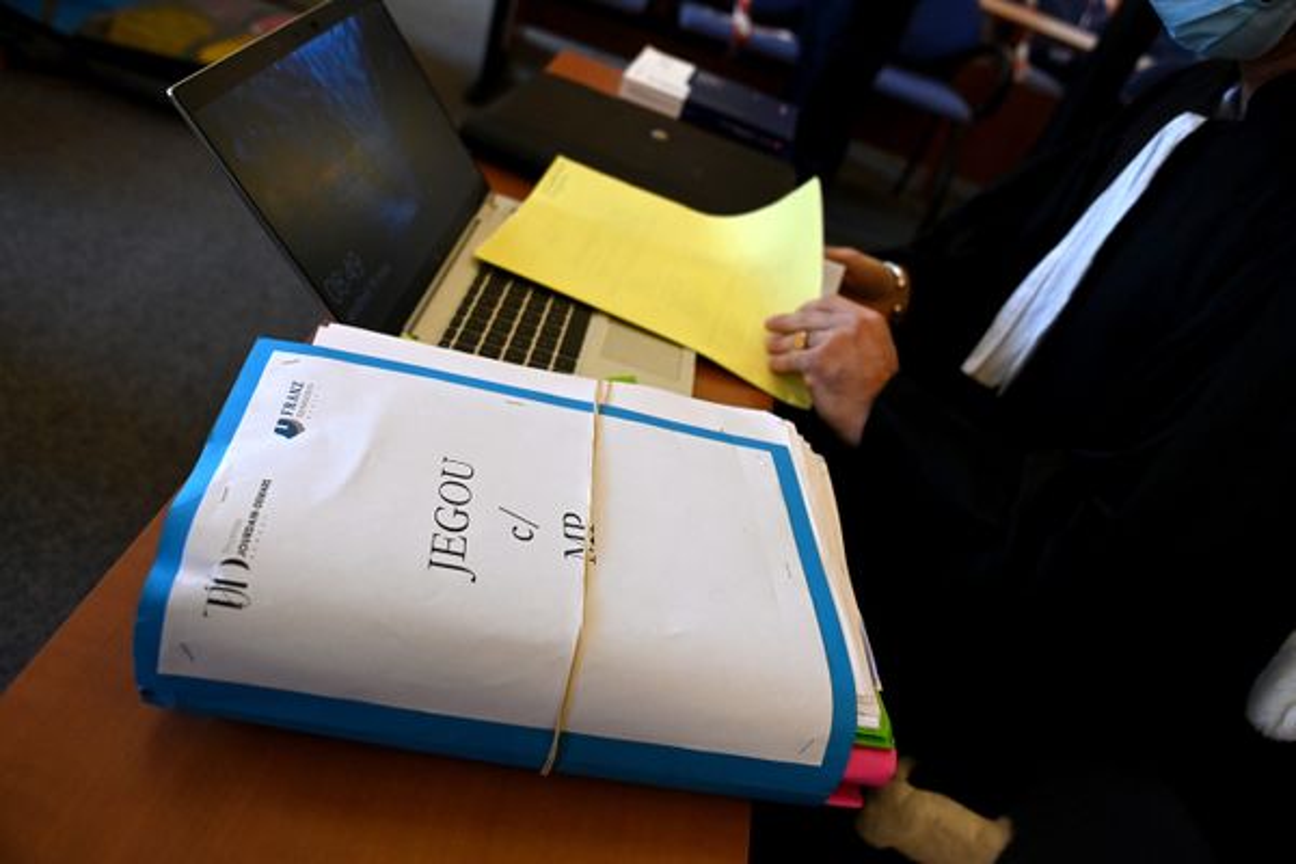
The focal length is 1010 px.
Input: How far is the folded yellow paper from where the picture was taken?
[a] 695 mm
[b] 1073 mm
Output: a
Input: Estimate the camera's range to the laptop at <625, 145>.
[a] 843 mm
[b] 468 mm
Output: a
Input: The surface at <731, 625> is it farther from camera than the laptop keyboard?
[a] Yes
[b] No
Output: b
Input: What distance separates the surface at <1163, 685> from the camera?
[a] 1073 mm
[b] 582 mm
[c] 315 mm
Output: b
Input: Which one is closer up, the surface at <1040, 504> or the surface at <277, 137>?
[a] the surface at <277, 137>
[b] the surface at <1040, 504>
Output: a
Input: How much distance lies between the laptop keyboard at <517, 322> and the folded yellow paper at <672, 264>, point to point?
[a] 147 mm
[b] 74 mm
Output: a
